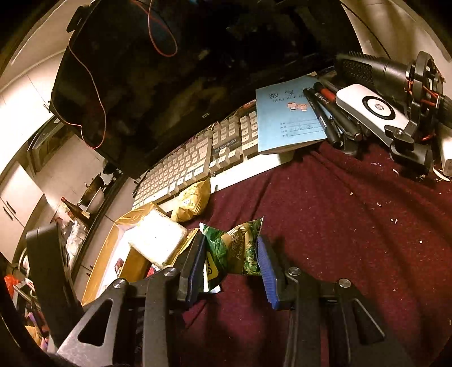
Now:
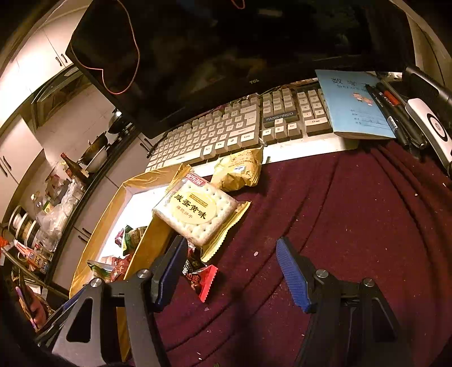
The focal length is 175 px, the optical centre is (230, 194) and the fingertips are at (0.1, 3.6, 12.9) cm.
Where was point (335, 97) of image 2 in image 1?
[267, 115]
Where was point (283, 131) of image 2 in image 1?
[224, 160]
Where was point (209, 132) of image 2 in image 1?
[174, 170]
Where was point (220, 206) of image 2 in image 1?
[175, 235]
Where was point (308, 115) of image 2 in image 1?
[245, 139]
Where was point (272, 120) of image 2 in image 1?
[219, 151]
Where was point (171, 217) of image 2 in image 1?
[142, 247]
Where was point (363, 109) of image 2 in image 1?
[295, 118]
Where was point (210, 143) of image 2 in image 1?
[174, 180]
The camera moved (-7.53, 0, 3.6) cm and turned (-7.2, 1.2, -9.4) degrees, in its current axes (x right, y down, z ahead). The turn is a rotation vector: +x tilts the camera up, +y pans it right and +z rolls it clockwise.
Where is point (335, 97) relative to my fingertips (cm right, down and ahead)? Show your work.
Match in image 1: (267, 115)
Lens distortion: too large to triangulate
Depth ≈ 18.1 cm
Right of the camera ≈ 14.5 cm
Down from the camera ≈ -13.4 cm
Offset = (right, down, depth) - fingertips = (14.5, -13.4, 18.1) - (0.1, 3.6, 12.9) = (14.4, -17.0, 5.2) cm
If I closed now, would that point be between the fingertips? no
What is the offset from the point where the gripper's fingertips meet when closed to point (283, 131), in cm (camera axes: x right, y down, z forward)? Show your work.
Match in image 1: (224, 160)
Lens distortion: too large to triangulate
Depth ≈ 22.1 cm
Right of the camera ≈ 7.3 cm
Down from the camera ≈ -8.6 cm
Offset = (right, down, depth) - fingertips = (7.3, -8.6, 22.1) - (0.1, 3.6, 12.9) = (7.2, -12.2, 9.2) cm
If I closed now, would that point be between the fingertips? no
